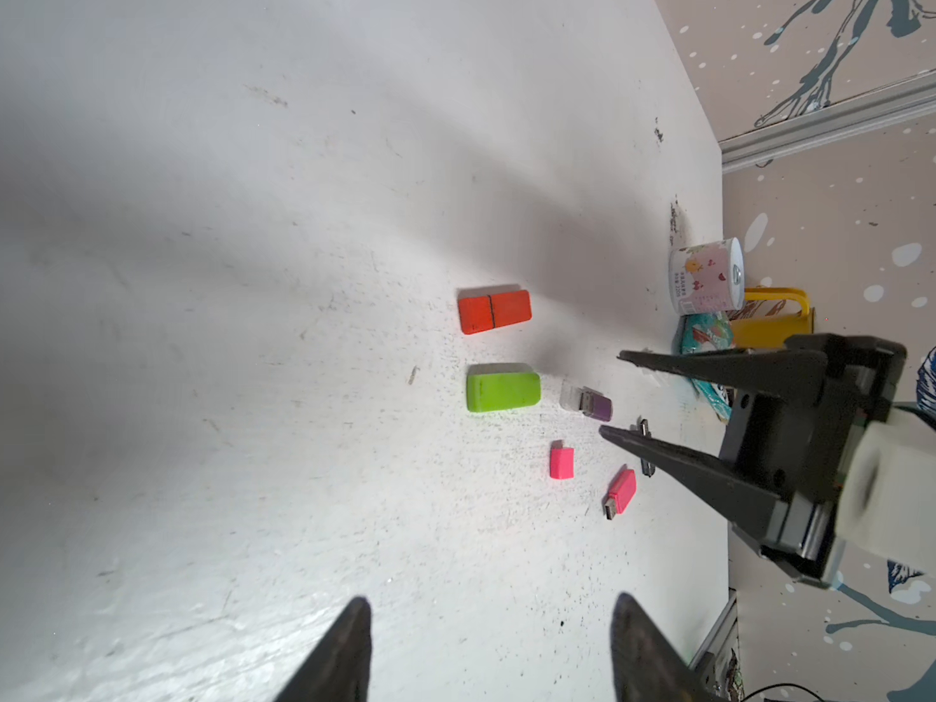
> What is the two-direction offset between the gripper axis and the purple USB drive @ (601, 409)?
Right: 3.3 in / down: 3.2 in.
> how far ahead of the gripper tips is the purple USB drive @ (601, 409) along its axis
8.4 in.
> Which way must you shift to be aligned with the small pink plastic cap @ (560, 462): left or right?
Right.
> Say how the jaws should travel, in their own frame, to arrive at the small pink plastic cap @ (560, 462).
Right: 1.8 in / down: 3.3 in / forward: 6.1 in.
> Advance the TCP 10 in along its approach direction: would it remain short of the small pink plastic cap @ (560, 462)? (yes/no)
No.
